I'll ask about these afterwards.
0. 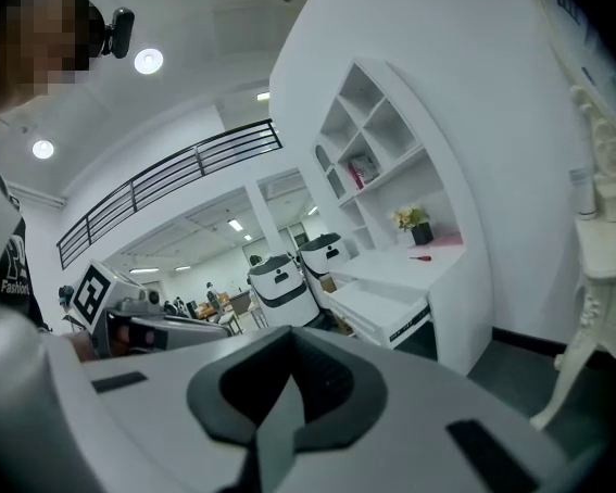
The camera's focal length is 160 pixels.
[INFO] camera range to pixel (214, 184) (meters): 2.42
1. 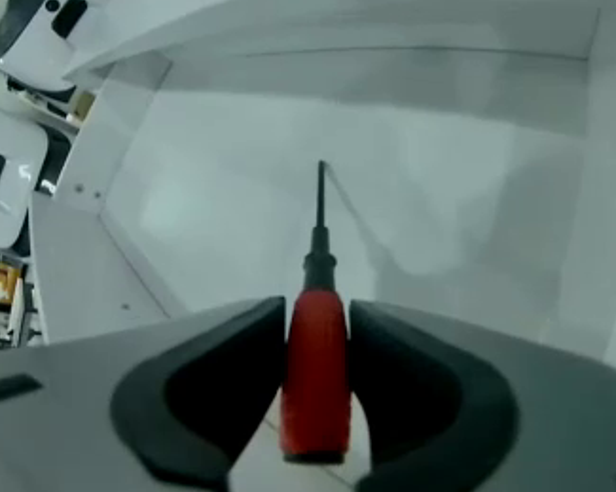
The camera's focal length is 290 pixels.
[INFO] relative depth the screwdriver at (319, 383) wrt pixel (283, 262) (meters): -0.11
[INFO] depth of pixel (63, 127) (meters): 1.00
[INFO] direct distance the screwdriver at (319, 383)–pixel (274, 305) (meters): 0.03
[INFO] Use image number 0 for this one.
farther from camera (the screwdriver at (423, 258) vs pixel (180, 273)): pixel (180, 273)
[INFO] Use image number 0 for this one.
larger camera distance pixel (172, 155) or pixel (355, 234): pixel (172, 155)
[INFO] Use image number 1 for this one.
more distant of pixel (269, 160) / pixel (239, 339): pixel (269, 160)
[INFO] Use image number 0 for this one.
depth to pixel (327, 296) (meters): 1.01
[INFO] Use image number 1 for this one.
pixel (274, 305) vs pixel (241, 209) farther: pixel (241, 209)
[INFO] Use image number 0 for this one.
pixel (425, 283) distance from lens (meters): 0.57
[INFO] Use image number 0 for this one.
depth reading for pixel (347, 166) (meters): 1.33
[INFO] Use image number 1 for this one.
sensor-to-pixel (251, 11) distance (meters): 0.08
